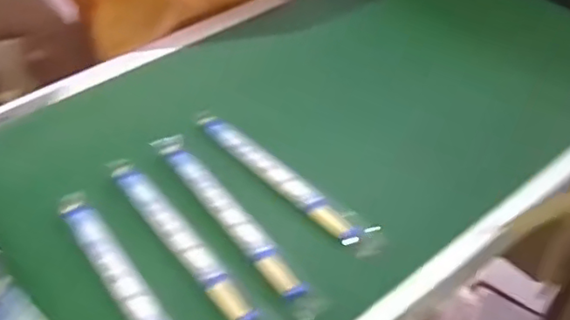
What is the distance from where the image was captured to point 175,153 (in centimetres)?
55.4

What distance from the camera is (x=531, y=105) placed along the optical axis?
73.4 cm

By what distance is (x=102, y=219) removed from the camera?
499 mm

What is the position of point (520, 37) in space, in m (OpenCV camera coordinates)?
(0.291, -0.151, 0.749)

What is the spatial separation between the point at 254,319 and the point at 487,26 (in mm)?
504

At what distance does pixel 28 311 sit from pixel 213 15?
402mm

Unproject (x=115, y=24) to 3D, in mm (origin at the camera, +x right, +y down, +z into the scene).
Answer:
(-186, -149, 667)

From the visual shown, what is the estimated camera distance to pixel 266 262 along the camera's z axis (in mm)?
474

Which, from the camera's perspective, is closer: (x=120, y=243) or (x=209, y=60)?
(x=120, y=243)

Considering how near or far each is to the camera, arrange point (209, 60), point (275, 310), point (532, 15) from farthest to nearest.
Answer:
1. point (532, 15)
2. point (209, 60)
3. point (275, 310)

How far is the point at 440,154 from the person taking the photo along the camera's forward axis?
75.3 centimetres

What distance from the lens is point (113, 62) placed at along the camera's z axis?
0.661 meters

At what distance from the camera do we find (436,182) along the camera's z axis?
753 millimetres

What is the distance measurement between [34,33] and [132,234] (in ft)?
1.637

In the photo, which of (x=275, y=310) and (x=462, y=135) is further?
(x=462, y=135)

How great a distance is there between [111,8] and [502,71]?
0.465 metres

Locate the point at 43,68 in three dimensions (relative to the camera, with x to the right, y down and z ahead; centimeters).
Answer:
(-33.2, -12.6, 83.0)

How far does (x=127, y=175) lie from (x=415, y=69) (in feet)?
1.273

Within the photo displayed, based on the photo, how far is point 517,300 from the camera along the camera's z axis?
111.8 centimetres

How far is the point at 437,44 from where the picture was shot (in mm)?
749

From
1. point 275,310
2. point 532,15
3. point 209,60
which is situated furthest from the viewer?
point 532,15

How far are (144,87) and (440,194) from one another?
0.378 metres
